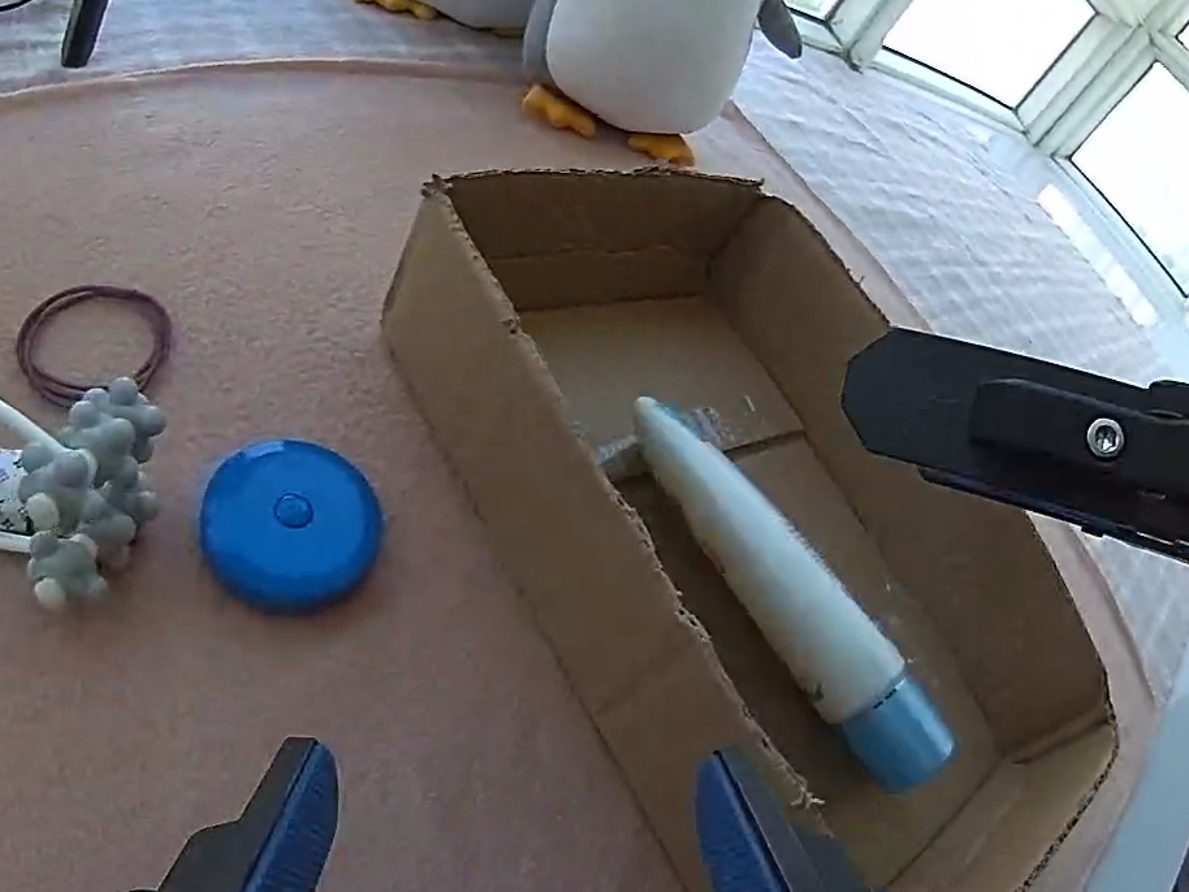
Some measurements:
**Question:** Sweeping the gripper from the image's left edge toward its right edge, which object does it meet first, the grey knobbly massager or the blue round tape measure?
1. the grey knobbly massager 2. the blue round tape measure
**Answer:** 1. the grey knobbly massager

**Question:** If the blue cap @ 899,734 got shoved toward the blue round tape measure, would it move to the right from the camera's view?
1. no 2. yes
**Answer:** 1. no

**Question:** Rotate the picture 90 degrees anticlockwise: which edge, bottom or top, is the grey knobbly massager now closer to?
1. bottom 2. top
**Answer:** 1. bottom

**Question:** Relative to the blue cap @ 899,734, is the camera's pointing error a rightward one?
1. no 2. yes
**Answer:** 1. no

**Question:** If the picture loses rows of pixels from its top, does the blue round tape measure outlast the blue cap @ 899,734?
1. no 2. yes
**Answer:** 1. no

